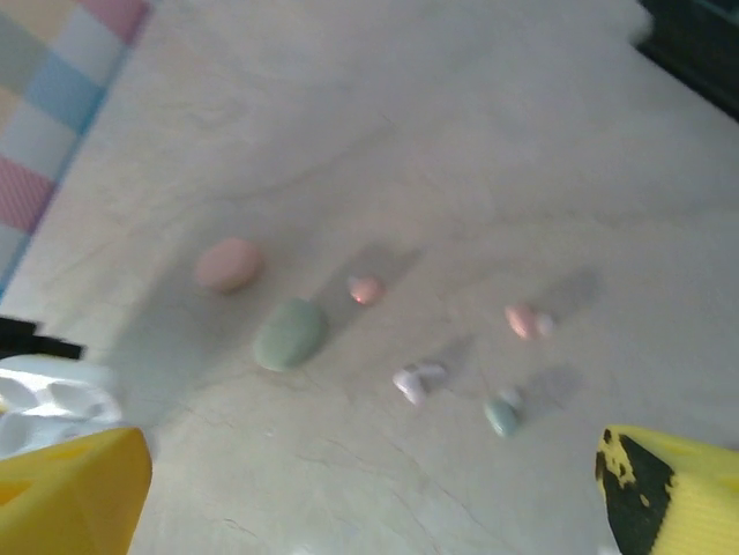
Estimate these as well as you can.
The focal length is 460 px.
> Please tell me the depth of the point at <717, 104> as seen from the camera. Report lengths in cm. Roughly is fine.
28
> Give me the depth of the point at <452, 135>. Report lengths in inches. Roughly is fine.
14
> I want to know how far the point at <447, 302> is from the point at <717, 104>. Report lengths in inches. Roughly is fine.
8
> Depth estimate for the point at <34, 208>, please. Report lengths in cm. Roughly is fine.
68
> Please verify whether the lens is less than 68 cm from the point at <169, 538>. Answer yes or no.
yes
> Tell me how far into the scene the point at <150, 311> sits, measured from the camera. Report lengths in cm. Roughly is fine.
46
